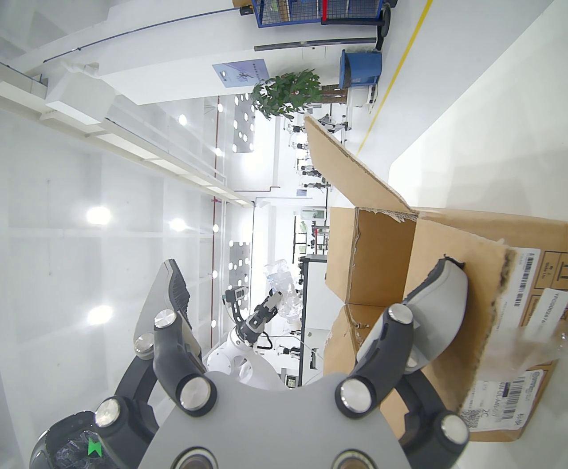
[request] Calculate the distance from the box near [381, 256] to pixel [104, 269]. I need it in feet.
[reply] ~14.2 feet
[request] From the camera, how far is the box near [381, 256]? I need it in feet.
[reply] ~1.5 feet
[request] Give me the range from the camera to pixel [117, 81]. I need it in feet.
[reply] ~8.7 feet
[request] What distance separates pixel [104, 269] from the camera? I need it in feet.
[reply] ~11.4 feet
